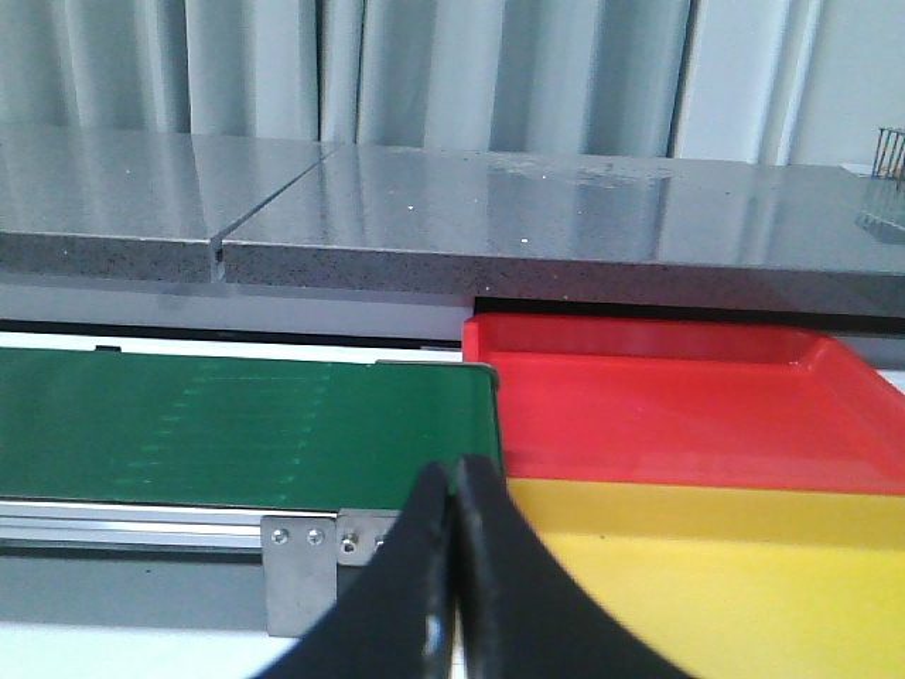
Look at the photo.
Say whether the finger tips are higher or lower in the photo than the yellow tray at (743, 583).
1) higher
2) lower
1
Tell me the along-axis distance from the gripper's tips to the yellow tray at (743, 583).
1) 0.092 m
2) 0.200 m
2
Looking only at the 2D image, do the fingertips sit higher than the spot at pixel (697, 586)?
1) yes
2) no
1
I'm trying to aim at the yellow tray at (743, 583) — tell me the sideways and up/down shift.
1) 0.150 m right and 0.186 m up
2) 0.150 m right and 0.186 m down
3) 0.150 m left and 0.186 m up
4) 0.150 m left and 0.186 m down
2
